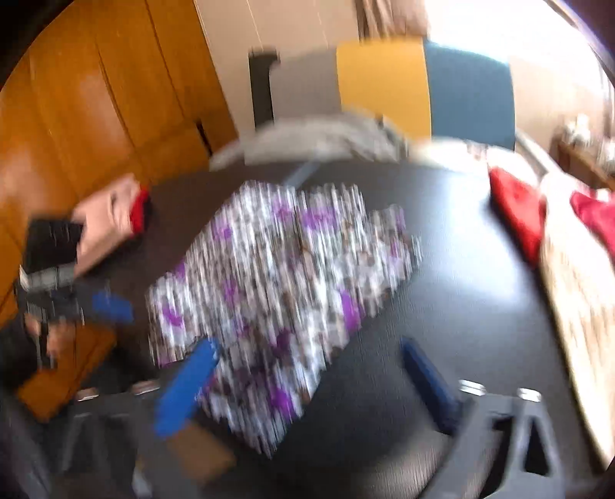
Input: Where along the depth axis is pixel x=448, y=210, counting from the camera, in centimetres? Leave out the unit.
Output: 33.1
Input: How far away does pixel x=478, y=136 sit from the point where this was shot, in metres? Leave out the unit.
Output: 0.695
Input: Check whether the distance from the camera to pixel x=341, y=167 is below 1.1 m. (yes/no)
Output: Yes.
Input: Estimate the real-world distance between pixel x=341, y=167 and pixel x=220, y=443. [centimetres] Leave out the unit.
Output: 53.9
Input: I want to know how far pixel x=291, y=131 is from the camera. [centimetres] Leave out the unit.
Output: 86.7
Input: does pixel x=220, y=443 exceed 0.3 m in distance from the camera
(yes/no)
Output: No.
